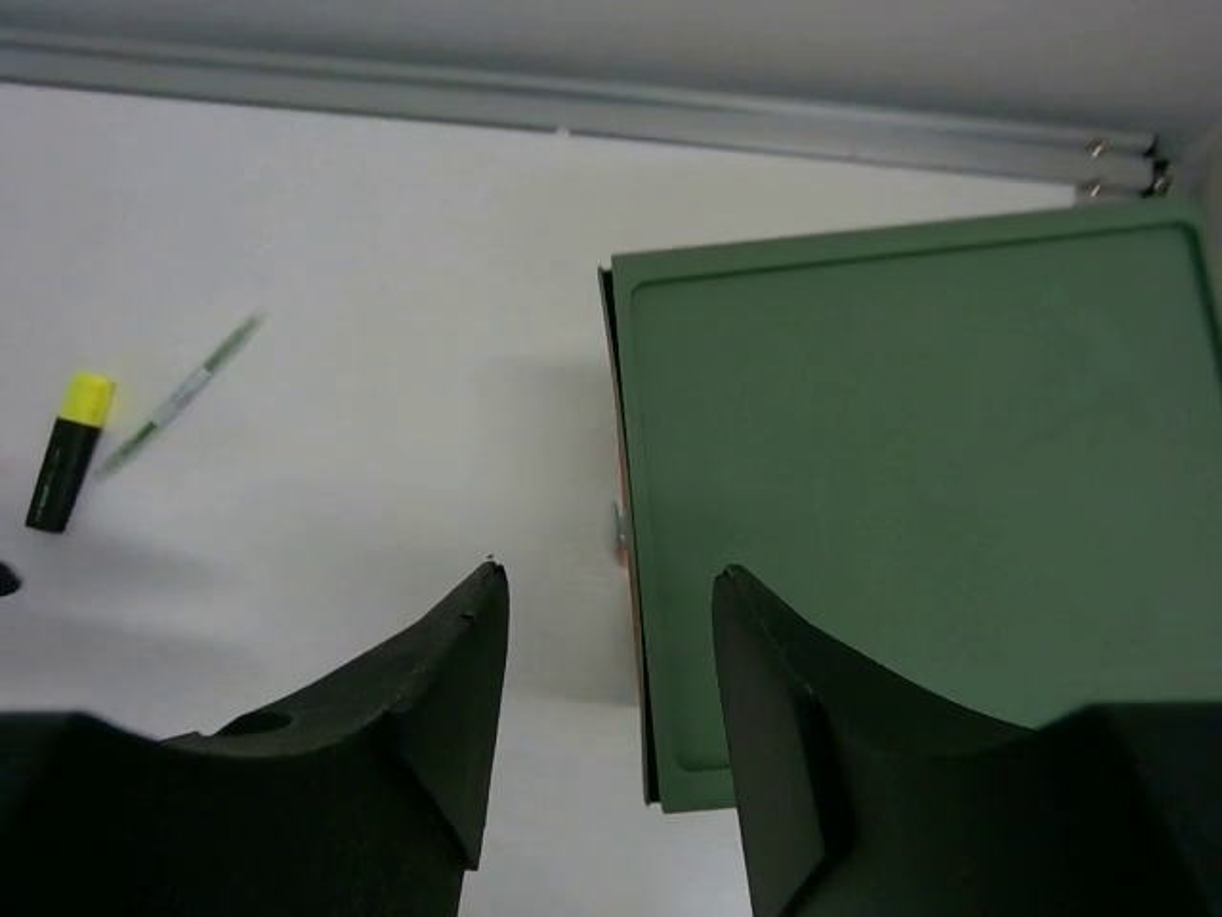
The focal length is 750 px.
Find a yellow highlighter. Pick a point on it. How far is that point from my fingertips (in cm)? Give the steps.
Where the fingertips would meet: pixel (610, 577), depth ~ 14.9 cm
Yellow highlighter: pixel (86, 402), depth ~ 48.5 cm
Forward = object depth - fingertip depth = 48.5 - 14.9 = 33.6 cm
Right of the fingertips ~ -34.9 cm
Down from the fingertips ~ -6.5 cm
Straight-line distance = sqrt(forward**2 + right**2 + down**2) = sqrt(33.6**2 + (-34.9)**2 + (-6.5)**2) = 48.9 cm
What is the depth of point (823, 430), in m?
0.249
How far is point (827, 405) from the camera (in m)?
0.250
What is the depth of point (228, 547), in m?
0.477
